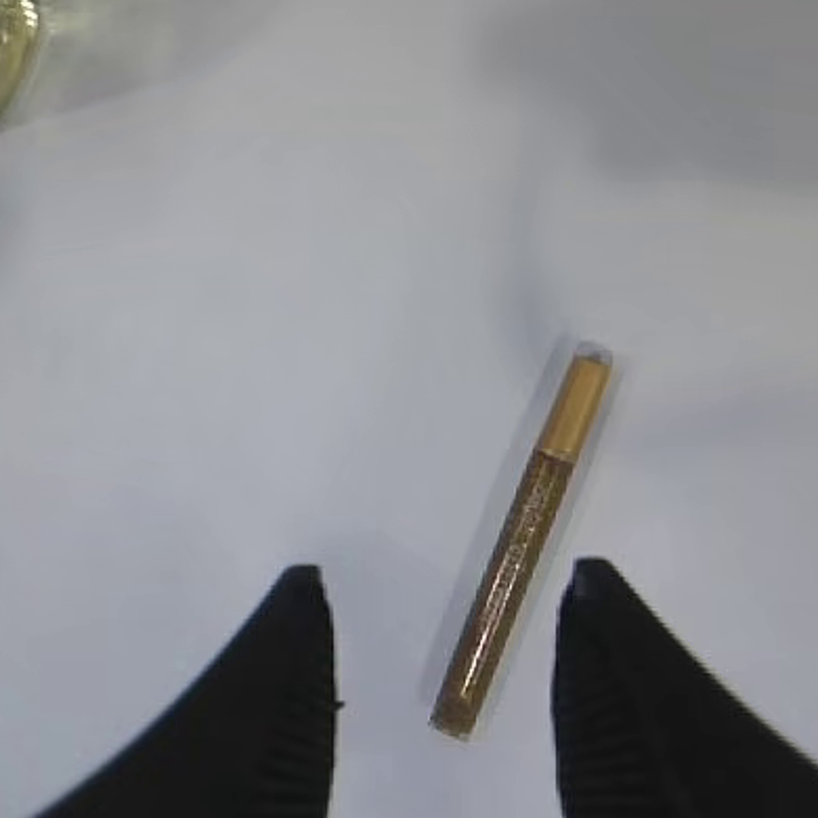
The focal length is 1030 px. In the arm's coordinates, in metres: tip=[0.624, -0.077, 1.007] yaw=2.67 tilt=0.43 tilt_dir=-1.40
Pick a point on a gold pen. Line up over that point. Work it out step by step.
Gold pen: at (533, 510)
Where the gripper would land: (597, 399)
Offset right in the image ≈ -0.019 m
Offset up in the image ≈ -0.035 m
Image right, in the arm's axes = (cos(yaw), sin(yaw)) = (cos(2.67), sin(2.67)) = (-0.891, 0.454)
Image up, in the arm's axes = (-sin(yaw), cos(yaw)) = (-0.454, -0.891)
Move = offset right · image right + offset up · image up = -0.019 · (-0.891, 0.454) + (-0.035) · (-0.454, -0.891) = (0.033, 0.023) m
New position = tip + move = (0.624, -0.077) + (0.033, 0.023) = (0.657, -0.054) m
Distance to move = √(0.033² + 0.023²) = 0.040 m
Lined up already (within 0.02 m)? 0.040 ≥ 0.02, so no
